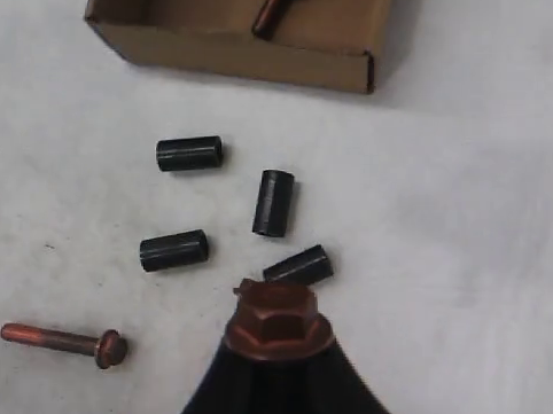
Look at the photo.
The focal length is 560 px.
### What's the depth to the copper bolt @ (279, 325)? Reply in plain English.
By my estimate, the copper bolt @ (279, 325) is 100mm from the camera.

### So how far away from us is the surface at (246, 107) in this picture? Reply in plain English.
By my estimate, the surface at (246, 107) is 311mm from the camera.

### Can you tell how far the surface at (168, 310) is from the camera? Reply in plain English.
The surface at (168, 310) is at a depth of 303mm.

